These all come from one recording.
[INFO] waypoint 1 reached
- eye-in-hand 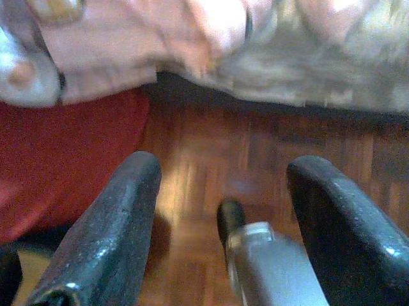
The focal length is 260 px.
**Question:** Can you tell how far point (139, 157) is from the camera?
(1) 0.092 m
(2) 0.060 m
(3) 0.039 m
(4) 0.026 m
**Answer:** 1

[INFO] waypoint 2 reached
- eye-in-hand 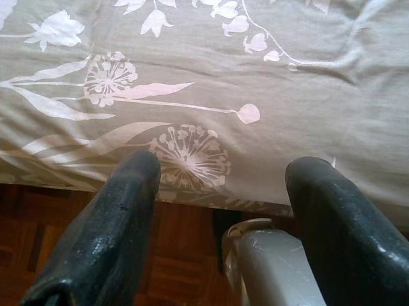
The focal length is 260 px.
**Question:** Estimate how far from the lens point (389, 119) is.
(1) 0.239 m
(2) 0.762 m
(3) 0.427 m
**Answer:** 1

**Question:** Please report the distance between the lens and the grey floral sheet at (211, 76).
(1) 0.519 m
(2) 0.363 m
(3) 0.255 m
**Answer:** 3

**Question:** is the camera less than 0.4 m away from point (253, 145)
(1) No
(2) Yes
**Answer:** 2

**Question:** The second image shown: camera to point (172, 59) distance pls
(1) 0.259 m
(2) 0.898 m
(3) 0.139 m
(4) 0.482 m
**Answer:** 1

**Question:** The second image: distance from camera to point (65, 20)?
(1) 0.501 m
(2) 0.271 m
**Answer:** 2

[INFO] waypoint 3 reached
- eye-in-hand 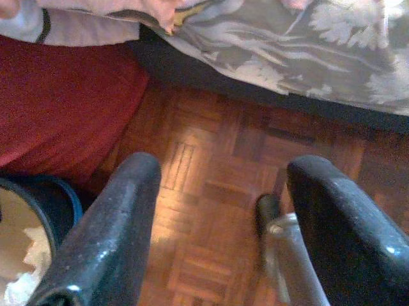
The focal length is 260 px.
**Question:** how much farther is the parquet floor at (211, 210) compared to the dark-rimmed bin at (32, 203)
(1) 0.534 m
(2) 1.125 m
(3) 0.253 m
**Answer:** 3

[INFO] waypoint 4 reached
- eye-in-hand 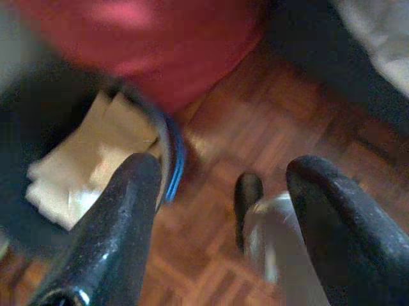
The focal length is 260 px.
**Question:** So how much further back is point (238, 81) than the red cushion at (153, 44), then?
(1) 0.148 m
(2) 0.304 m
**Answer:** 2

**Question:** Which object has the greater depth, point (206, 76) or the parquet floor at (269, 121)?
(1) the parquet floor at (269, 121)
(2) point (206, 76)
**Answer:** 1

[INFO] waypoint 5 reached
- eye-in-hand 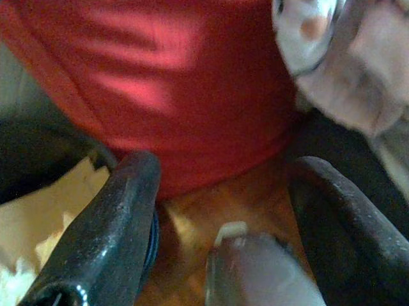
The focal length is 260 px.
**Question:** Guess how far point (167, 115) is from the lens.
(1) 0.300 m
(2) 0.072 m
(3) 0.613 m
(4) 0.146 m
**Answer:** 1

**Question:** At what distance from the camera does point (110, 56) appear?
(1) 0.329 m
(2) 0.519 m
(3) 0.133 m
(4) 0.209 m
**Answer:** 4

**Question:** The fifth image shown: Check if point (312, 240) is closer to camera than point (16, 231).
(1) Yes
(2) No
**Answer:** 1

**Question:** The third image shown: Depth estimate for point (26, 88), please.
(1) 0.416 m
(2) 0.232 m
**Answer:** 1

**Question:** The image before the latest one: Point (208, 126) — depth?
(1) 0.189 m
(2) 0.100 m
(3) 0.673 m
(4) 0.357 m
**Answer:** 3

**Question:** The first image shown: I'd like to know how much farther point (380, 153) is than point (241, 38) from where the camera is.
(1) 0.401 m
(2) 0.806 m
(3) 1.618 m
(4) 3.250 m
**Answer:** 1

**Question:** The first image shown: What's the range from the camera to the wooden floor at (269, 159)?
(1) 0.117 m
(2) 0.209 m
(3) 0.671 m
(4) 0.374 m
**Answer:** 3

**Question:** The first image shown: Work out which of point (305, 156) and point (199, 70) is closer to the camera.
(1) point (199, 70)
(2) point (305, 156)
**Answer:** 2

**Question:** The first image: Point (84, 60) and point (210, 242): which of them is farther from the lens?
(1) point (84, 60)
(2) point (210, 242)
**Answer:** 2

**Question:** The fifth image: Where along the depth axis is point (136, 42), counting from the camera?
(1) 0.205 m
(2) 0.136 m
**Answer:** 1

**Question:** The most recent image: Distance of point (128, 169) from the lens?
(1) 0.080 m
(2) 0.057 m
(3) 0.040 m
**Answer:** 1

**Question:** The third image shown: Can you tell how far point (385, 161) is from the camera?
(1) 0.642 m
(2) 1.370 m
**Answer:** 1

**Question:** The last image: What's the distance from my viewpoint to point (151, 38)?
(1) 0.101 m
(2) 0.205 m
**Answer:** 2

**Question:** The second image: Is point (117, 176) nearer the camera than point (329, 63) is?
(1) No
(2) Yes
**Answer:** 2

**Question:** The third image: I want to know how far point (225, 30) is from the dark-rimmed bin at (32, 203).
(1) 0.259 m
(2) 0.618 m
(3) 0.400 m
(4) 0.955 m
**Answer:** 3

